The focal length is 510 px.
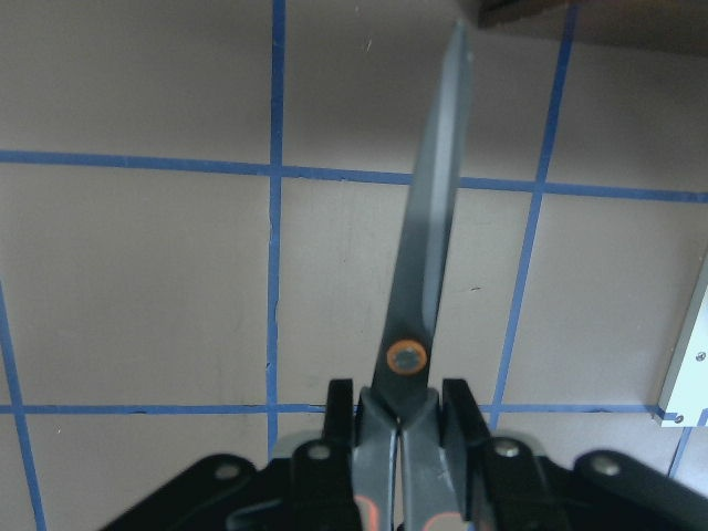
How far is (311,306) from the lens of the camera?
0.475 metres

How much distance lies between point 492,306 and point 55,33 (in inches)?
17.07

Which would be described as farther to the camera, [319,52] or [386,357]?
[319,52]

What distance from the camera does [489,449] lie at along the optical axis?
0.114 meters

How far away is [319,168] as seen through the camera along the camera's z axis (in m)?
0.437

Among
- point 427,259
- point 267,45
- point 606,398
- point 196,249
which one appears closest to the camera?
point 427,259

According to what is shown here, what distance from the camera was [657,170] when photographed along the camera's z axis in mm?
475

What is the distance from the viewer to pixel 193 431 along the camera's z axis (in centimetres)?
50.0

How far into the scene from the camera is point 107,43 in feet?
1.279

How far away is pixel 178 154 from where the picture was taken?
420mm

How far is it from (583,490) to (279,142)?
1.221 ft

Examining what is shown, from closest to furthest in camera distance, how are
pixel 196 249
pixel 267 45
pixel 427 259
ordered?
pixel 427 259 → pixel 267 45 → pixel 196 249

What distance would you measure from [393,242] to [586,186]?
0.186 metres

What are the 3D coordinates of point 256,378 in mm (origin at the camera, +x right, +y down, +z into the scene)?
(-99, 110, 491)

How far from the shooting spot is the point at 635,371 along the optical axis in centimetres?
54.2

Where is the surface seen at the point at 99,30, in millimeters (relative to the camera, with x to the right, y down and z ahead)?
(-197, -178, 387)

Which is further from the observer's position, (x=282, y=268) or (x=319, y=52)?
(x=282, y=268)

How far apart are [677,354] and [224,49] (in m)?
0.531

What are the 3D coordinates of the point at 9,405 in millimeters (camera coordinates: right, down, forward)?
(-323, 130, 470)

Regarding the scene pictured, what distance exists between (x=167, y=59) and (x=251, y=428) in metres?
0.343

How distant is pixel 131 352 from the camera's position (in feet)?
1.534

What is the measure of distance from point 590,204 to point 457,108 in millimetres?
398

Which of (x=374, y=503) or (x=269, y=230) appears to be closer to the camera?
(x=374, y=503)
